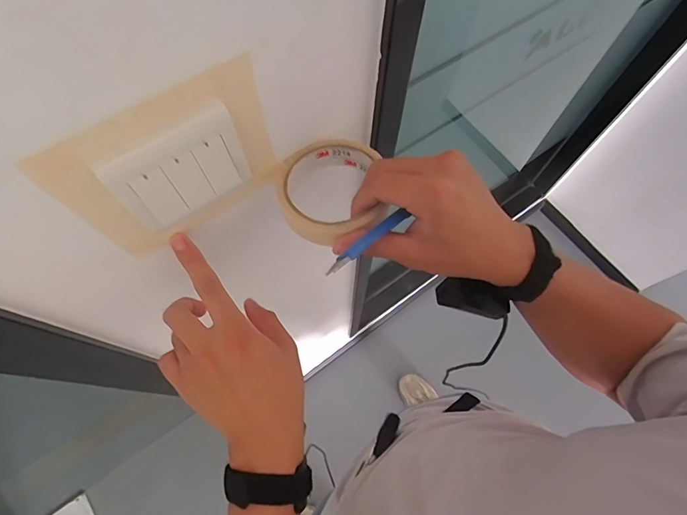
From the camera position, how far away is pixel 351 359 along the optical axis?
1423 millimetres

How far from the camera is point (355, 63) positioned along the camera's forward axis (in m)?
0.310

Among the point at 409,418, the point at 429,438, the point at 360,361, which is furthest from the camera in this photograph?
the point at 360,361

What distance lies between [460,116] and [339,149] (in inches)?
75.01

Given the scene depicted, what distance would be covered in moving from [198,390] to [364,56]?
29.3 cm

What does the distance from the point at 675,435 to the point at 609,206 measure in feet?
5.077

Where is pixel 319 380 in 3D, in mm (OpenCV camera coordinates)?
(-78, 409, 1362)

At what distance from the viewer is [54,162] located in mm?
227

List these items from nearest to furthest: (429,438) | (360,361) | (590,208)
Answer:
1. (429,438)
2. (360,361)
3. (590,208)

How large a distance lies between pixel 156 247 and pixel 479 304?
273 millimetres

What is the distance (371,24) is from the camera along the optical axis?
0.936 feet

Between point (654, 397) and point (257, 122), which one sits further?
point (654, 397)

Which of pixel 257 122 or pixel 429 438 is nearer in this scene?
pixel 257 122

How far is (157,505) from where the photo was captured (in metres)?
1.489

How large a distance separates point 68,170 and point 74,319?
17.8cm

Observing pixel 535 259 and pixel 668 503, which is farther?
pixel 535 259

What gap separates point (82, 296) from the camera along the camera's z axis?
13.39 inches

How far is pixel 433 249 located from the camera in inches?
11.89

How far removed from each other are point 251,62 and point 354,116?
0.135 m

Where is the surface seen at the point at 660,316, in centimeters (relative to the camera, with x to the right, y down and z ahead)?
(30.6, 5.7, 38.0)

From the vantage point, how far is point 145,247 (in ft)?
1.079

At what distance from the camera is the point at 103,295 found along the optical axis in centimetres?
35.5

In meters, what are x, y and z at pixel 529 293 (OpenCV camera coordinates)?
(0.152, 0.029, 0.326)
